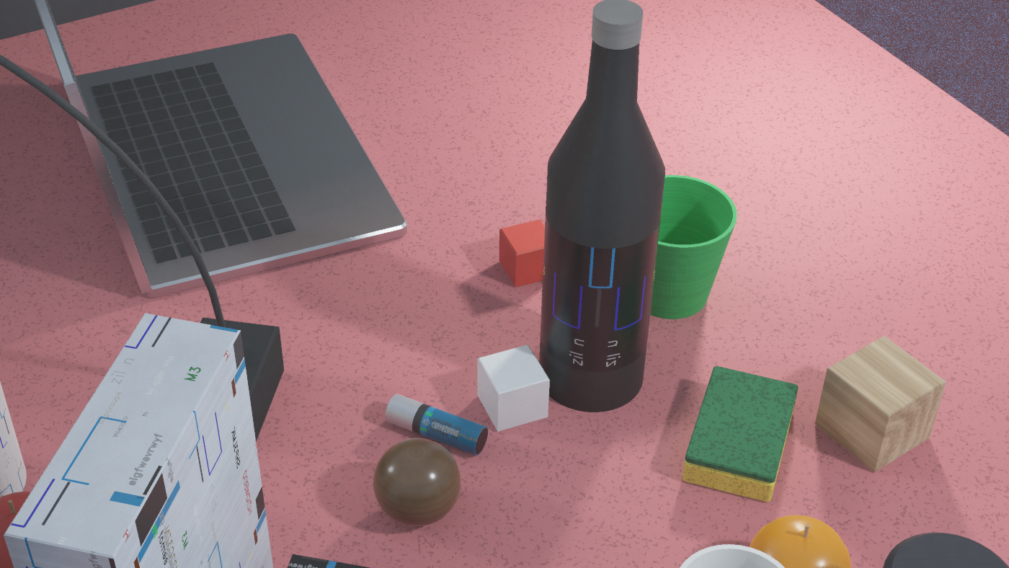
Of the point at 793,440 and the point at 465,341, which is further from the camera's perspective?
the point at 465,341

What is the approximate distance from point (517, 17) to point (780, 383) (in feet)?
1.844

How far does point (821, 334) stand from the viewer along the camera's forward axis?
1.111 metres

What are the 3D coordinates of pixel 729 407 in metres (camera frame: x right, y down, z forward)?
(0.154, 0.085, 1.015)

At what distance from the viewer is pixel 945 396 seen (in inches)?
41.86

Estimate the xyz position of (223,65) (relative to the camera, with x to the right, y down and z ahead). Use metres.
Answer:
(-0.257, -0.200, 1.355)

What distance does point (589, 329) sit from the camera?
3.263 feet

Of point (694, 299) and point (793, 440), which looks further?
point (694, 299)

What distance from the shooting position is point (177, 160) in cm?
124.3

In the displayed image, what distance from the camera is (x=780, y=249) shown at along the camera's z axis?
3.892 ft

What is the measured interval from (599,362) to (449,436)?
115mm

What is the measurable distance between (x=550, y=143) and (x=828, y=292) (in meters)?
0.286

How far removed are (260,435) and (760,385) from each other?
34.9 cm

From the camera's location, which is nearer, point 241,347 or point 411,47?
point 241,347

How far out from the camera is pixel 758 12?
146.6cm

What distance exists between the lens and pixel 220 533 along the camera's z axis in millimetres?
800

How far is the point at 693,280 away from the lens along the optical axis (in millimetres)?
1089
